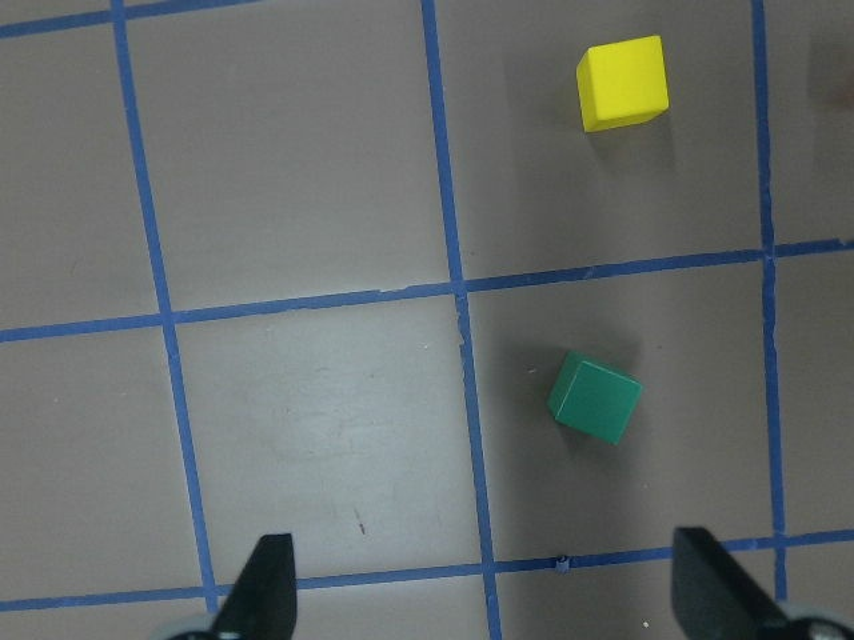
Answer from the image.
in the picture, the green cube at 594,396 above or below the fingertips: above
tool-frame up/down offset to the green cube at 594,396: 1.1 inches down
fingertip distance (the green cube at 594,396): 12.1 inches
